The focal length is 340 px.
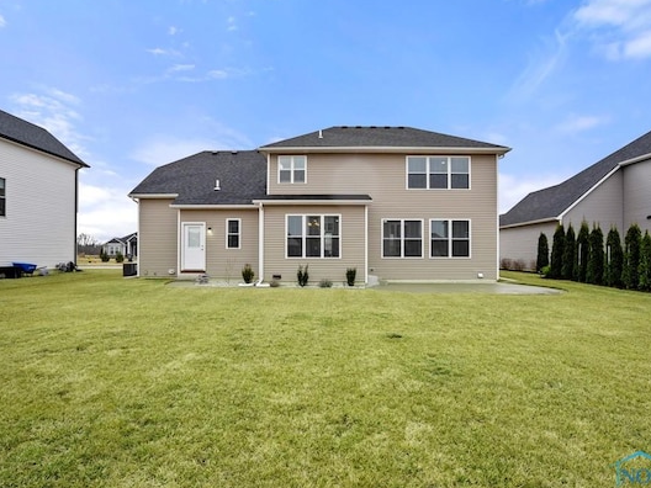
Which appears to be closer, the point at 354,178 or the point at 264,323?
the point at 264,323

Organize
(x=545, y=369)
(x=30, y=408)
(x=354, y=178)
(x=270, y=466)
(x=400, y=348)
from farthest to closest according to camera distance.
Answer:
(x=354, y=178) → (x=400, y=348) → (x=545, y=369) → (x=30, y=408) → (x=270, y=466)

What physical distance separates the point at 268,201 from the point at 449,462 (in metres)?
11.4

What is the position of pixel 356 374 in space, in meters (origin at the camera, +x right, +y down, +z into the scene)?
(0.37, 1.46, 3.76)

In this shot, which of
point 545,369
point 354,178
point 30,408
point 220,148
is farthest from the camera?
point 220,148

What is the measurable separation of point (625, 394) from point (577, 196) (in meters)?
18.8

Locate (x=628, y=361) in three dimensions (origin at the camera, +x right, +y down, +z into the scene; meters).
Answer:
(3.84, 1.49, 3.94)

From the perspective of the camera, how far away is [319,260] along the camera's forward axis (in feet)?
42.3

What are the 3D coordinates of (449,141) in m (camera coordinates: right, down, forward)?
(5.36, -4.42, 14.08)

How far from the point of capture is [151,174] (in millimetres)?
17920

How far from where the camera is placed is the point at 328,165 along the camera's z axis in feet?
46.8

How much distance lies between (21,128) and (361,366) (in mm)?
22054

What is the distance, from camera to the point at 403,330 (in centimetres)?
564

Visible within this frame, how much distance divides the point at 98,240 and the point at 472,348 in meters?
64.3

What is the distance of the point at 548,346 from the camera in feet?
15.0

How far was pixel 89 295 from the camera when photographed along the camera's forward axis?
9.95m

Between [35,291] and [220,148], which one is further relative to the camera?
[220,148]

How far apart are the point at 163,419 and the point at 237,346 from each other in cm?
198

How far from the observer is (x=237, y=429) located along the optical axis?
2.69m

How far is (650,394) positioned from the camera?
3041mm

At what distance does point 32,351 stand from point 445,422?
207 inches

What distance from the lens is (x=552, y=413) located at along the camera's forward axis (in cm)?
276

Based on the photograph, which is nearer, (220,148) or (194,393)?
(194,393)
